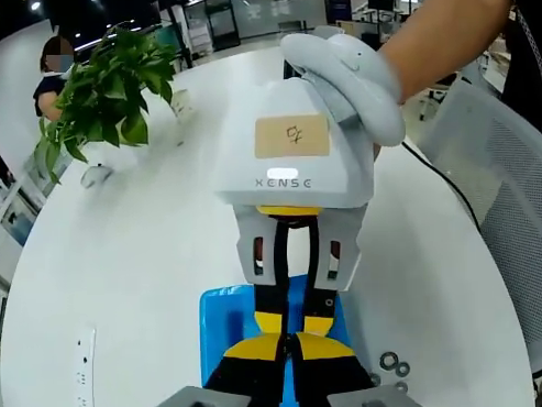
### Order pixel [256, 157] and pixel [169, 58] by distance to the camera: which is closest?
Pixel [256, 157].

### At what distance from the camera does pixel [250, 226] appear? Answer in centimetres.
15.5 centimetres.

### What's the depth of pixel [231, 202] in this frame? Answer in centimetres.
8.9 centimetres.

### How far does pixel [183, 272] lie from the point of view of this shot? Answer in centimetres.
27.7 centimetres.

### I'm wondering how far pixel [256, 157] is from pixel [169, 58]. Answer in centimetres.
48.9 centimetres.

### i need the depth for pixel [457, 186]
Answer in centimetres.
32.7 centimetres.

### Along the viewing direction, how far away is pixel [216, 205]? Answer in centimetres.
35.0 centimetres.

